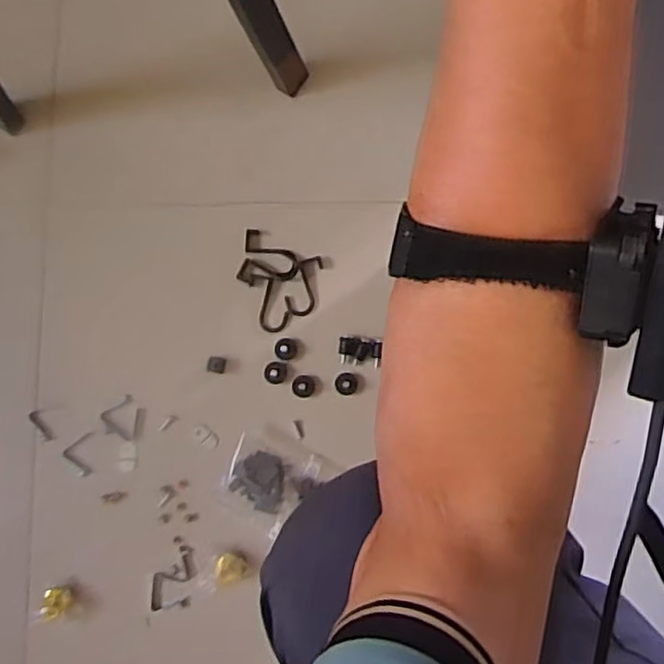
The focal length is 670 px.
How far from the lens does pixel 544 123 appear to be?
0.203 metres

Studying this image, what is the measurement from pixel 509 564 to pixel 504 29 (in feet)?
0.598

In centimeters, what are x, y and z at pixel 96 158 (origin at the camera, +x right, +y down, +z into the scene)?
(-23.4, -17.3, 66.6)

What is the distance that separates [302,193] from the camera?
64.4 centimetres

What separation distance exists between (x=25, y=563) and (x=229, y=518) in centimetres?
19.9

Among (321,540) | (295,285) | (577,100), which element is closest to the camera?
(577,100)

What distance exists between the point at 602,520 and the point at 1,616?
56.1cm

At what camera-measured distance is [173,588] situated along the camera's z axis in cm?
61.9

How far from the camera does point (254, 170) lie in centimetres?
65.9

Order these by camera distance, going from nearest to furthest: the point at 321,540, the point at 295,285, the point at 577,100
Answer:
1. the point at 577,100
2. the point at 321,540
3. the point at 295,285

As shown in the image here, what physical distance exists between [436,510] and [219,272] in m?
0.439

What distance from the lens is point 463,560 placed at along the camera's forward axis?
0.239 m

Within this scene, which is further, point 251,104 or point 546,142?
point 251,104

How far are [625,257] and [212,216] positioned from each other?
0.505 metres

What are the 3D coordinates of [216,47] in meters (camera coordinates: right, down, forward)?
(-0.114, -0.280, 0.660)

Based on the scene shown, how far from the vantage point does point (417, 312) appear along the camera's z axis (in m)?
0.238

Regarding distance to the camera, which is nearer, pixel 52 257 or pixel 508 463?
pixel 508 463

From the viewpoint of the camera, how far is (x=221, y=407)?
2.080 ft

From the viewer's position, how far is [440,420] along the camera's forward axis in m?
0.239

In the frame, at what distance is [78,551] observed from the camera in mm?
631

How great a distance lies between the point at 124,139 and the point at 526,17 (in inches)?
21.66

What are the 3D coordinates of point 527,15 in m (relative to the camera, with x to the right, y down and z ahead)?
(0.056, -0.091, 0.192)

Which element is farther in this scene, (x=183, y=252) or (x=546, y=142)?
(x=183, y=252)
